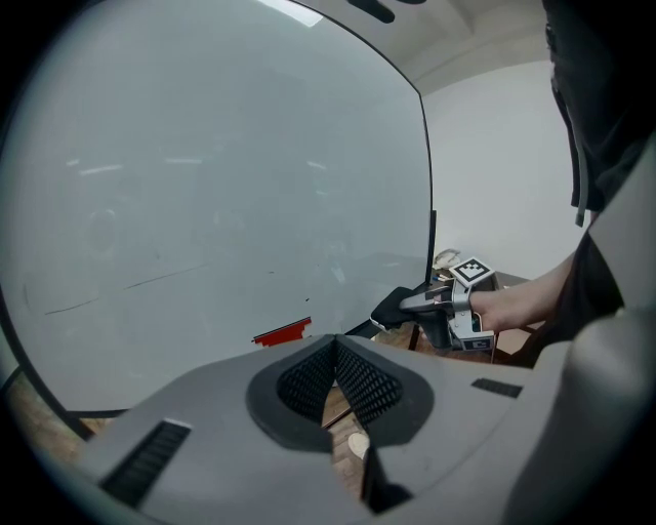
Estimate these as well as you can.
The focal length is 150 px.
the depth at point (440, 263)? (in centimetres)
Answer: 106
What is the depth value of point (362, 167)? (in centimetres)
Answer: 32
With point (231, 276) as zero, what's the depth of point (455, 190)? (in centimetres)
Answer: 91
Give me the depth of point (388, 248). (in centimetres)
Answer: 42
